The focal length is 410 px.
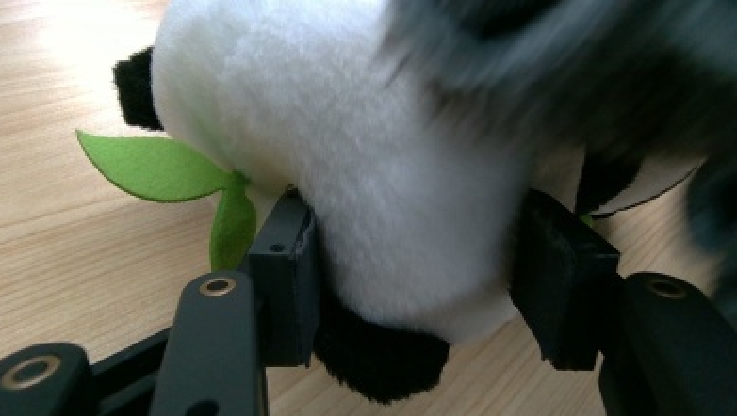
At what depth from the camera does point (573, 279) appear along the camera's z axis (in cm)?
7.0

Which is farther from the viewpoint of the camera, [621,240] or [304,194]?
[621,240]

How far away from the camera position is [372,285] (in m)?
0.088

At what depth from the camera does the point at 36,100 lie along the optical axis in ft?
0.613

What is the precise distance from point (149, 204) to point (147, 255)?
0.025 metres

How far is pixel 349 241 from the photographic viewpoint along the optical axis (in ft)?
0.286

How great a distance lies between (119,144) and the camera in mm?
122

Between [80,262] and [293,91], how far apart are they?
0.377ft

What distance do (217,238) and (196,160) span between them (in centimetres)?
2.5

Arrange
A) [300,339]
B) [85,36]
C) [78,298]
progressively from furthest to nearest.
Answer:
1. [85,36]
2. [78,298]
3. [300,339]

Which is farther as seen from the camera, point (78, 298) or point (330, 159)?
point (78, 298)

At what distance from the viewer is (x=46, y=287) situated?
13.8 centimetres

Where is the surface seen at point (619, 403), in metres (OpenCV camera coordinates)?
(0.041, 0.032, 0.066)

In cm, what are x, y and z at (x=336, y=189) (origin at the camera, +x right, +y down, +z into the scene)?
(-0.7, -0.4, 8.6)

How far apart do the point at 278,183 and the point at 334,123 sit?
0.025 metres

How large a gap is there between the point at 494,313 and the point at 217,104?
82 mm

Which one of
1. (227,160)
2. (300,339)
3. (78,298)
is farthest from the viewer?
(78,298)

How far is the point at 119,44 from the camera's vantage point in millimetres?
226

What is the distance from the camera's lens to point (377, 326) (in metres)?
0.091

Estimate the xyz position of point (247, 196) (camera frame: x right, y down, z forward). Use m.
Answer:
(-0.034, -0.003, 0.115)

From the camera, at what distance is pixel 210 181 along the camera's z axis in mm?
120

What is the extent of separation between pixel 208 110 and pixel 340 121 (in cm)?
3.9

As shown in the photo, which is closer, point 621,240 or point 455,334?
point 455,334
